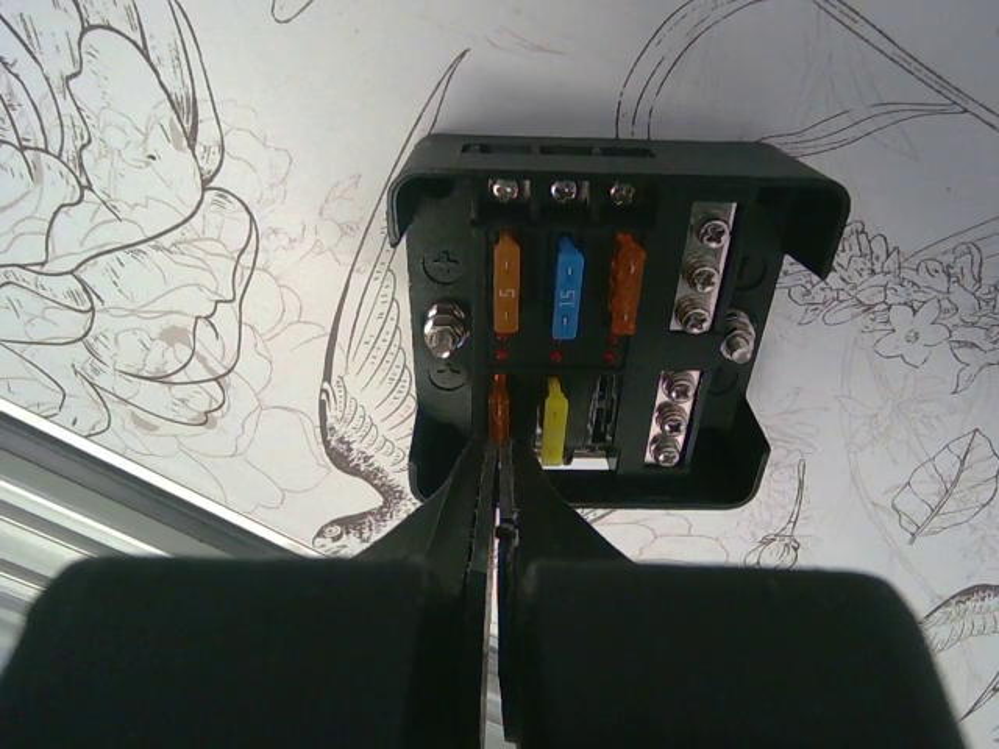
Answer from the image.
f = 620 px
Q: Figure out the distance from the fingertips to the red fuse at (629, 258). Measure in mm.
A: 58 millimeters.
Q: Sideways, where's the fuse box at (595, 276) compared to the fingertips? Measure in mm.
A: Right 25 millimeters.
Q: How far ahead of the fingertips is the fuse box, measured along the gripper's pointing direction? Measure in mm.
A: 19 millimeters.
